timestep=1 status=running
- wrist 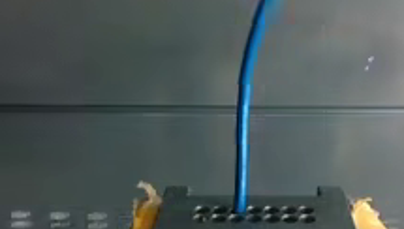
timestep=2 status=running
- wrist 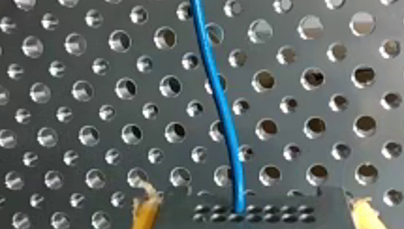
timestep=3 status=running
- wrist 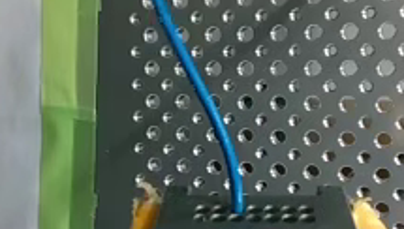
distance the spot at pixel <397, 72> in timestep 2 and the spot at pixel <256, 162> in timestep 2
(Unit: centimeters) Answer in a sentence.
My estimate is 6.8 cm.

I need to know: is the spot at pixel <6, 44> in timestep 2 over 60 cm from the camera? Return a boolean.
False

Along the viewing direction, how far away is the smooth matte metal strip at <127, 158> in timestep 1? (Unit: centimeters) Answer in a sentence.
It's 27.5 cm away.

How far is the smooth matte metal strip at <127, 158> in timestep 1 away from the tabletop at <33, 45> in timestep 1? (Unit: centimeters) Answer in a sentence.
My estimate is 6.9 cm.

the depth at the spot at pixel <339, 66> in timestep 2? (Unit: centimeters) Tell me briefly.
Looks like 22.1 cm.

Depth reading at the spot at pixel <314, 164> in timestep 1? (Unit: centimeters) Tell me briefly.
Close to 25.7 cm.

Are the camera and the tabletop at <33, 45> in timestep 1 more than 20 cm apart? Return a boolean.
True

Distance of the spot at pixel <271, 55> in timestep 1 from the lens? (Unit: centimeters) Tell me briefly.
Roughly 25.7 cm.

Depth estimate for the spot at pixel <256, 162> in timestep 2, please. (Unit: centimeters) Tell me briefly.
23.7 cm from the camera.

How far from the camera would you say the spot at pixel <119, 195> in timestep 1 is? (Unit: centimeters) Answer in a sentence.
It's 27.8 cm away.

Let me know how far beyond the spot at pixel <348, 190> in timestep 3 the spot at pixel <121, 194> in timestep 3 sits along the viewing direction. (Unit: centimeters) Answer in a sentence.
My estimate is 5.1 cm.

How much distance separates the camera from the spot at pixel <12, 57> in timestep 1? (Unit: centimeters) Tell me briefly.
Looks like 28.1 cm.

